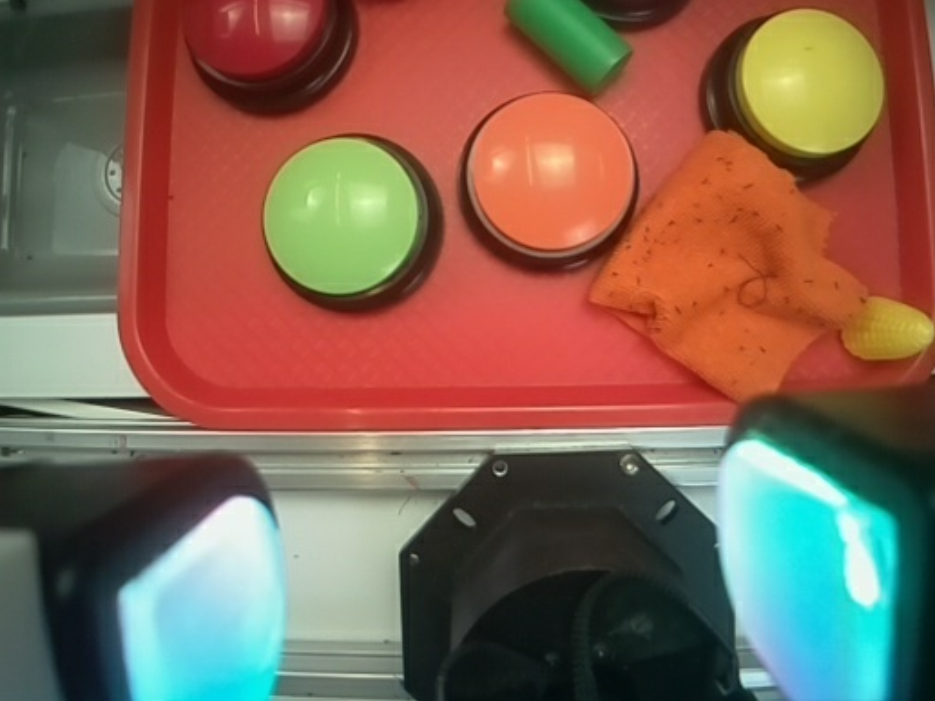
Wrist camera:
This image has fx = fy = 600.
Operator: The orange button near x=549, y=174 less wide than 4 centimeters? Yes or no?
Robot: no
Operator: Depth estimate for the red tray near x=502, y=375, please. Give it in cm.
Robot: 29.9 centimeters
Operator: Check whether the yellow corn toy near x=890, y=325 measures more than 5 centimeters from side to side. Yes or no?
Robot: no
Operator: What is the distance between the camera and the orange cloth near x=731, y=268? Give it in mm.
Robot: 283 millimeters
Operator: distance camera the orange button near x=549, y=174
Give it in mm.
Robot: 271 millimeters
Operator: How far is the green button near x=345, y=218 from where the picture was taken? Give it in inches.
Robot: 10.6 inches
